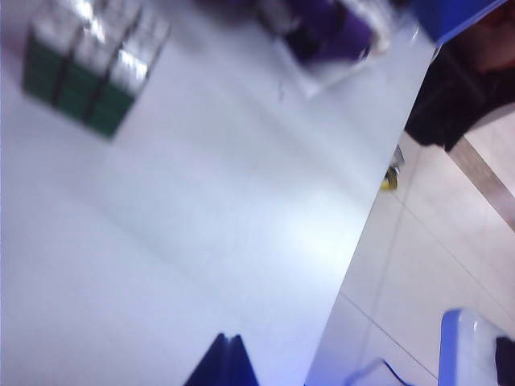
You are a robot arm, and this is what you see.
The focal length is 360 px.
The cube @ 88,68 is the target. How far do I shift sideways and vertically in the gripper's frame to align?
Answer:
Left: 8.2 cm; up: 4.4 cm
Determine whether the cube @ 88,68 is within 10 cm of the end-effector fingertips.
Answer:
No
